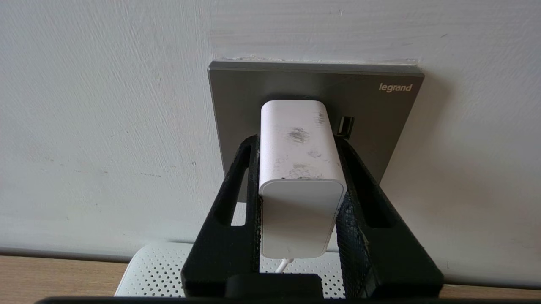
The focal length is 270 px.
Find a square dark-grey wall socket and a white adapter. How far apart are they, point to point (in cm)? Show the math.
Square dark-grey wall socket: at (367, 93), depth ≈ 10.9 cm
White adapter: at (303, 188), depth ≈ 9.0 cm
Gap in the image plane ≈ 4.5 cm
Depth gap = 10.9 - 9.0 = 1.9 cm
Straight-line distance = √(gap in the image plane² + depth gap²) = √(4.5² + 1.9²) = 4.9 cm
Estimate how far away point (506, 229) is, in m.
0.181
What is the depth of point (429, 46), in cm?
10.2
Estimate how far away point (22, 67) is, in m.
0.123
